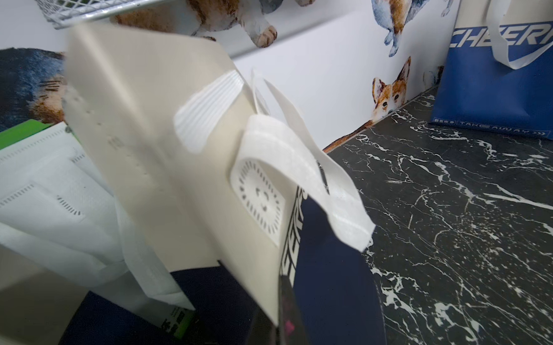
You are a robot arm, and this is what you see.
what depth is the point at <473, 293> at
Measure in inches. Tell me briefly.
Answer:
The distance between the lens and the point at <473, 293> is 9.6 in.
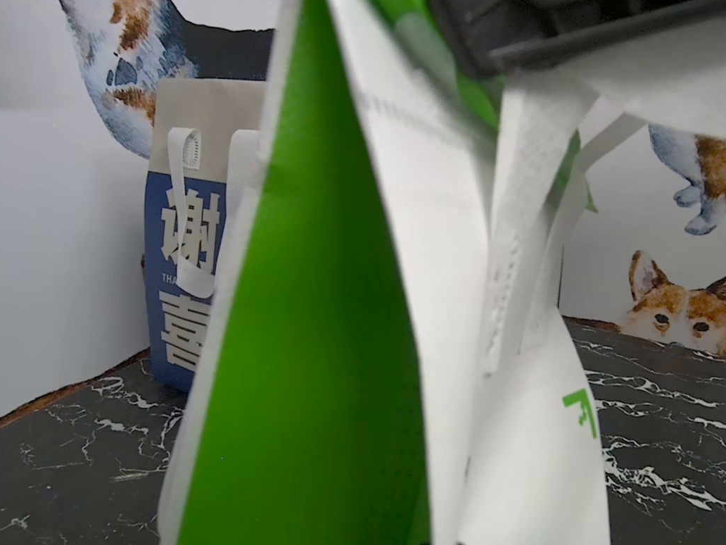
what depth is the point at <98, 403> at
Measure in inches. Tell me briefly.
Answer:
The distance between the lens and the point at <98, 403> is 17.8 in.
